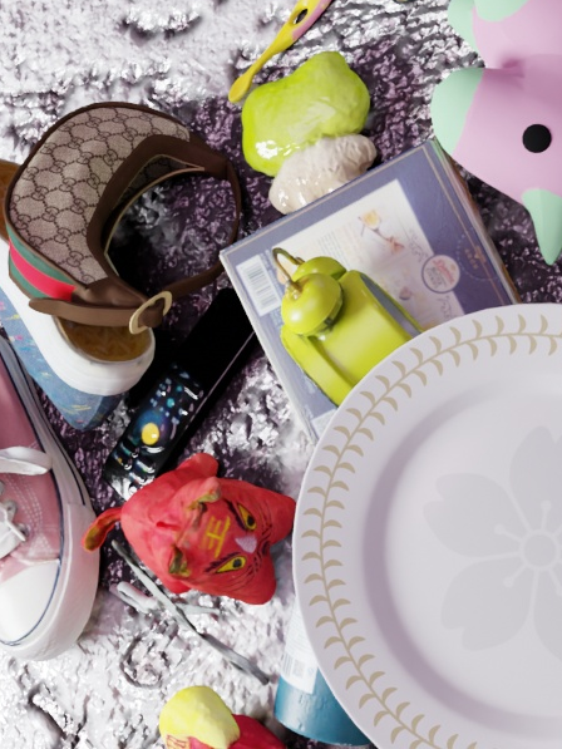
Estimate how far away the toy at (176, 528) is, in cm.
68.3
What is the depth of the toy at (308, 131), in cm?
73.8
